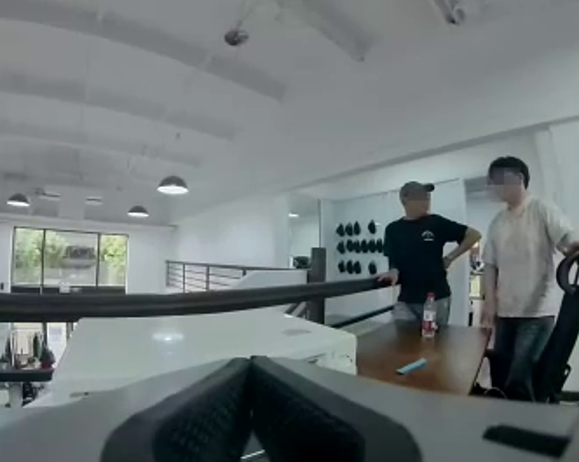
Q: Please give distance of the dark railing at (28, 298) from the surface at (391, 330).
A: Roughly 1.682 metres.
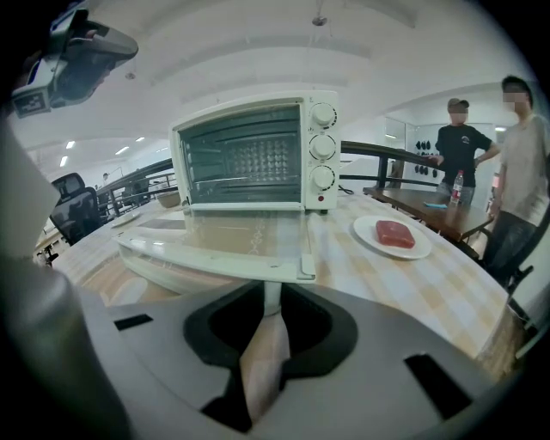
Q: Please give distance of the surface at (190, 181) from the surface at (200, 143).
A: Roughly 0.123 metres.
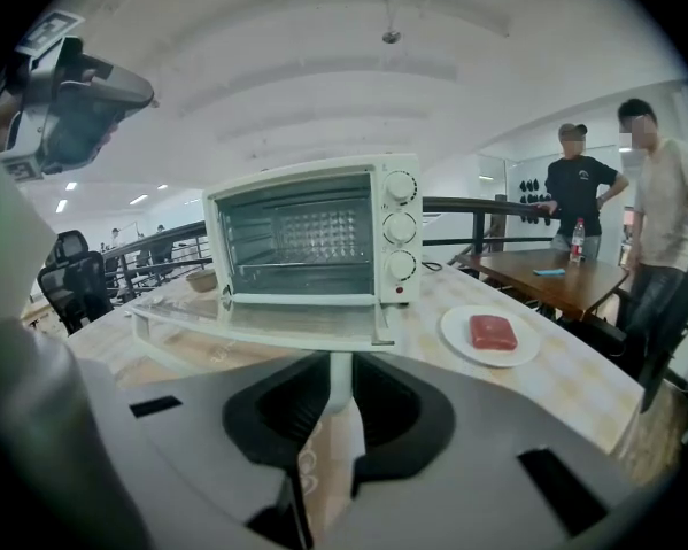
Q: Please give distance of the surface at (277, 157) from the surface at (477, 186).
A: Roughly 5.351 metres.
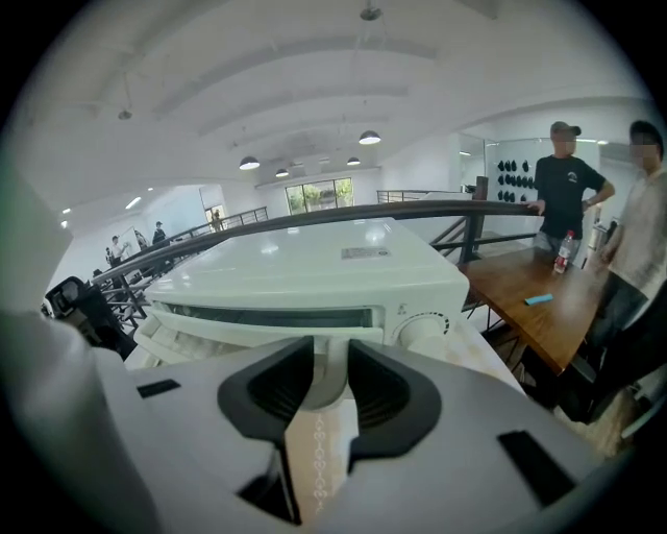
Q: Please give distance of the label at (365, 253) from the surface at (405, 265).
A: Roughly 0.039 metres.
